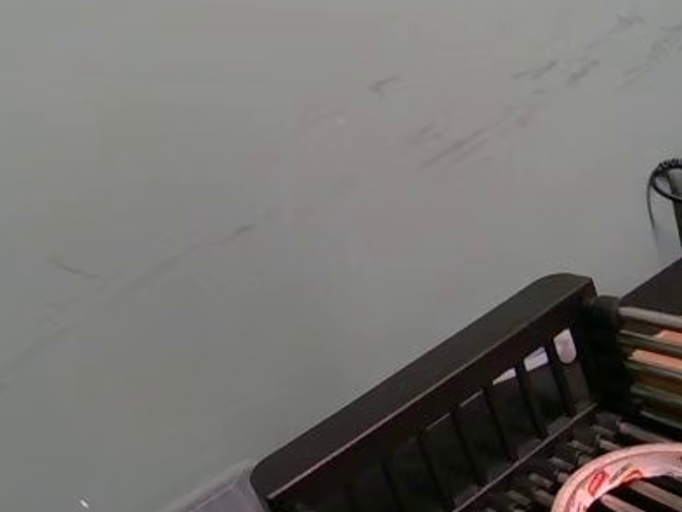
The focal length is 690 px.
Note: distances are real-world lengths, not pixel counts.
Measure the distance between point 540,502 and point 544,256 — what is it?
230mm

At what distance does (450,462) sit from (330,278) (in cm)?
14.8

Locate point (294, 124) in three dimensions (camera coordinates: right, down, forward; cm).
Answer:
(-3.2, -8.8, 45.7)

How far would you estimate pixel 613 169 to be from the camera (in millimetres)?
601

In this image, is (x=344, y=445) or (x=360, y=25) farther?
(x=360, y=25)

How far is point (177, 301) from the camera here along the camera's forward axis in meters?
0.45

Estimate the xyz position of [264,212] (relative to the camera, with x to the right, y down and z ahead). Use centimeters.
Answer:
(-5.2, -2.9, 46.3)

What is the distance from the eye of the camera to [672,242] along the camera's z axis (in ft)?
2.14

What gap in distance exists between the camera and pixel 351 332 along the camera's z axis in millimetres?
517

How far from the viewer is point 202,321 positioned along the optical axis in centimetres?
46.2

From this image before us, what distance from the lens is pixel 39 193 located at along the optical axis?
0.40 m

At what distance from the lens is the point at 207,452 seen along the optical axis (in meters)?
0.49

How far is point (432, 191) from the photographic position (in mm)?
520

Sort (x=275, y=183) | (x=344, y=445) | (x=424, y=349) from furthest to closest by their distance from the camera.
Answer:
(x=424, y=349) > (x=275, y=183) > (x=344, y=445)

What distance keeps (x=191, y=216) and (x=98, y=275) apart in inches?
2.76

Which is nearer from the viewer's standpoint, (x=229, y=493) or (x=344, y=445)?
(x=344, y=445)

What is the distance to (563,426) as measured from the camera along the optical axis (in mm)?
450

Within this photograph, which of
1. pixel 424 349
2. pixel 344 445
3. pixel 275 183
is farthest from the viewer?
pixel 424 349

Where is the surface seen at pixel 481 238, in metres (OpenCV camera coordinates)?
(0.109, -0.014, 0.552)

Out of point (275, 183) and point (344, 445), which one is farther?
point (275, 183)

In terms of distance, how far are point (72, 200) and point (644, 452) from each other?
0.35 m

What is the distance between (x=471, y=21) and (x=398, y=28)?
0.06 meters

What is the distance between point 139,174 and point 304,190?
0.11 metres
